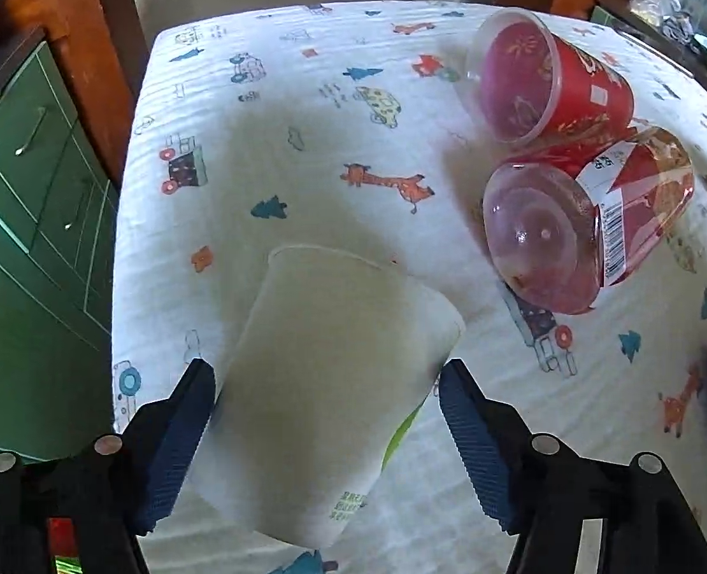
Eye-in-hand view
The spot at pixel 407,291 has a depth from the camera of 0.110 m.
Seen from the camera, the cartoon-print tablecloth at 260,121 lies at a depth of 0.237 m.
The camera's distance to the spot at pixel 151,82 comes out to 0.263 m.
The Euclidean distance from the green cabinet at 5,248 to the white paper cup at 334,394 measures 0.621 m.
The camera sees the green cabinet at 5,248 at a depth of 0.423 m.
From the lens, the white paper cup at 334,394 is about 0.100 m away.
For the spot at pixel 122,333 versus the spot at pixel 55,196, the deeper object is the spot at pixel 55,196.
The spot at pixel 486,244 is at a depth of 0.198 m.
